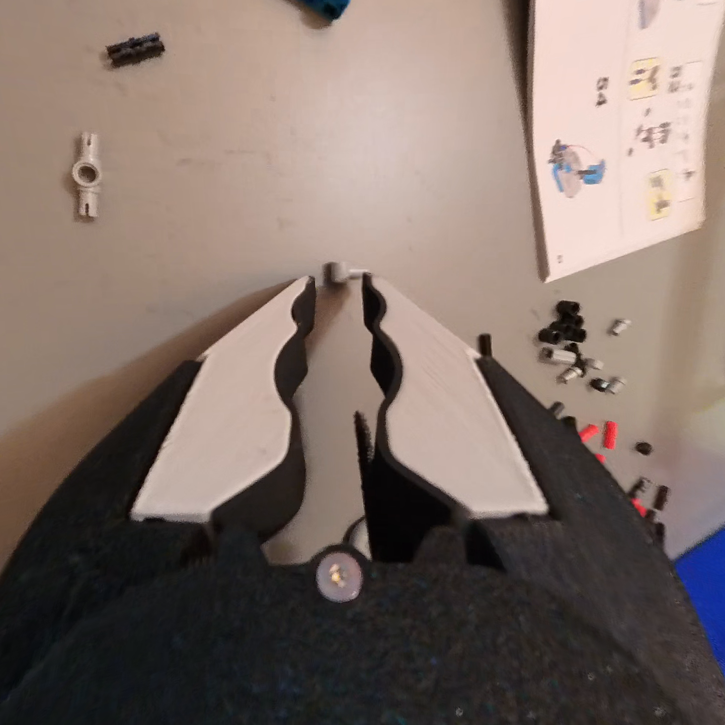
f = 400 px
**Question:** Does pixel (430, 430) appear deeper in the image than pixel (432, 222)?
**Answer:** no

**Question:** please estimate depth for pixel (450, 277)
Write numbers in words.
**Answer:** one hundred seventy-nine millimetres

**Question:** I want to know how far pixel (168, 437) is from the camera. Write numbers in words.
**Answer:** seventy-six millimetres

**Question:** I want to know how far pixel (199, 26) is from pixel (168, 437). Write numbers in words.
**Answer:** one hundred twenty-nine millimetres

